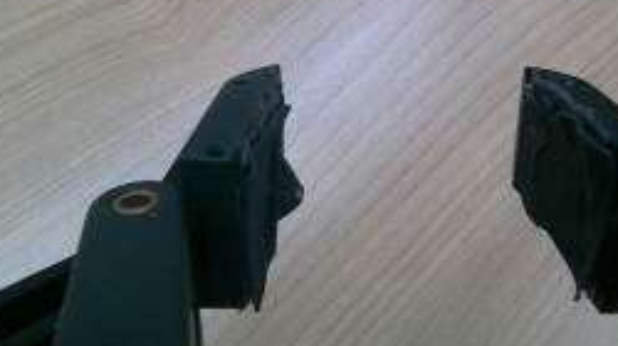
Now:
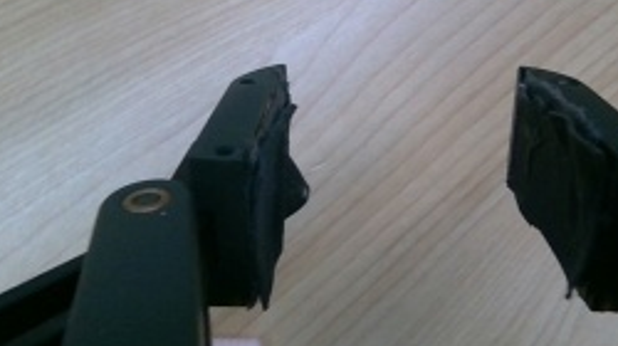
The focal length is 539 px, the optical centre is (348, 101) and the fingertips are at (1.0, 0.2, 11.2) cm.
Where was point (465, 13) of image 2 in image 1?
[393, 93]
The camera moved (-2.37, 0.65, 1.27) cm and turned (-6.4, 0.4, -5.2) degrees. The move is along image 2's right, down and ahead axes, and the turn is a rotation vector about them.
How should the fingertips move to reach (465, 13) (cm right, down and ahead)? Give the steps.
In image 1: (393, 93)
Lens distortion: small
With the camera's turn undone = (393, 93) rotated by (6.4, -0.4, 5.2) degrees = (393, 37)
Shift in x = 393 - 465 = -72 px
Pixels from centre = 393 - 348 = 45 px
Depth = (focal length * move right - pixels from centre * move ahead) / shift = (539 * (-2.37) - 45 * 1.27) / (-72) = (-1277.43 - 57.15) / (-72) = -1334.58 / (-72) = 18.5 cm
Right of the camera = (x - centre x) * depth / focal length = (465 - 348) * 18.5 / 539 = 4.0 cm
Down from the camera = (y - centre y) * depth / focal length = (13 - 101) * 18.5 / 539 = -3.0 cm
From the fingertips = (right, down, depth) - fingertips = (4.0, -3.0, 18.5) - (1.0, 0.2, 11.2) = (3.0, -3.2, 7.3) cm
Between the fingers? no
